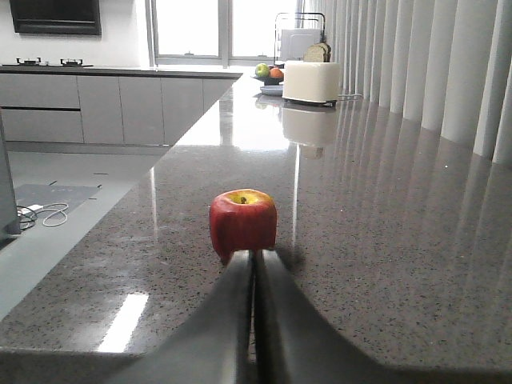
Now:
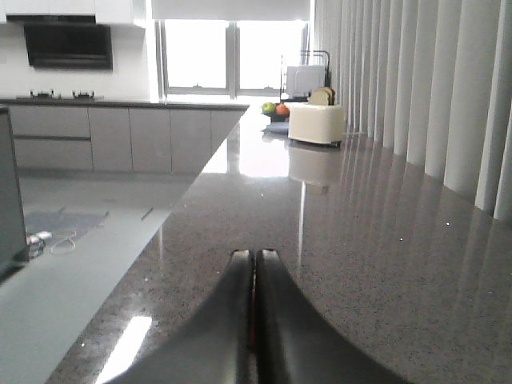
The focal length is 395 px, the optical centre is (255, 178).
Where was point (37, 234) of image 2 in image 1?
[28, 207]
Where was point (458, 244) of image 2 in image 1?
[457, 183]
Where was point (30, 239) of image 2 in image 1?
[21, 212]
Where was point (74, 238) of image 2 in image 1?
[66, 211]
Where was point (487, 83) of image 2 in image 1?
[489, 25]
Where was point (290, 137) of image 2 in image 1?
[284, 97]
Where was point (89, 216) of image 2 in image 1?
[81, 186]
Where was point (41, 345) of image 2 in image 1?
hidden
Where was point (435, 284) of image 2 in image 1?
[434, 216]
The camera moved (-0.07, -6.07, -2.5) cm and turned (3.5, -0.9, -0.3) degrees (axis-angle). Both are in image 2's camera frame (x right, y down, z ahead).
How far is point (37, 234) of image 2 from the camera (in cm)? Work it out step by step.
Same point in image 1: (28, 207)
Lens distortion: small
Corrected for the turn = (28, 207) rotated by (-3.5, 0.9, 0.3) degrees = (35, 230)
Shift in y = 230 − 234 = -4 px, too small to triangulate
Estimated depth ≈ 286.1 cm
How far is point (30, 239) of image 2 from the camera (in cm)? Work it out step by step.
Same point in image 1: (21, 212)
Lens distortion: small
Corrected for the turn = (21, 212) rotated by (-3.5, 0.9, 0.3) degrees = (27, 235)
Shift in y = 235 − 239 = -4 px, too small to triangulate
Estimated depth ≈ 272.5 cm
